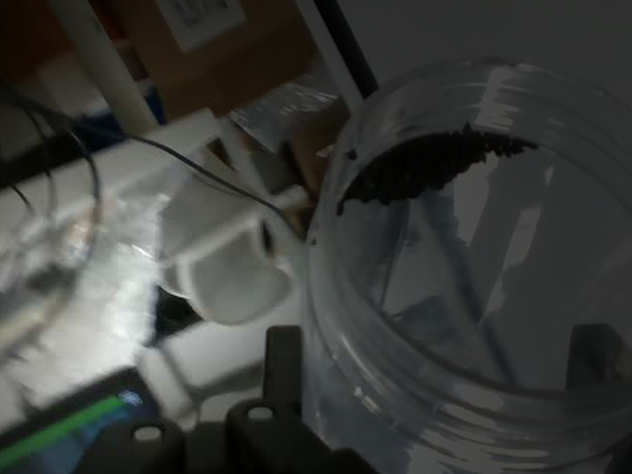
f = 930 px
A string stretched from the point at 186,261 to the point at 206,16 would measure 4 ft.
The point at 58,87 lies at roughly 4 ft from the camera.
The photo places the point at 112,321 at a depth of 6 ft.
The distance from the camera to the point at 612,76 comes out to 3 ft.
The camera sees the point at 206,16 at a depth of 4 ft.
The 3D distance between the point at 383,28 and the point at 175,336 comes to 10 ft.
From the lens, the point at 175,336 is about 13 ft away.
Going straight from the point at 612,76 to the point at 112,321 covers 4 ft.
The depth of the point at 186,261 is 8 ft.
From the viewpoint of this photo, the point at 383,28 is 3 ft away.
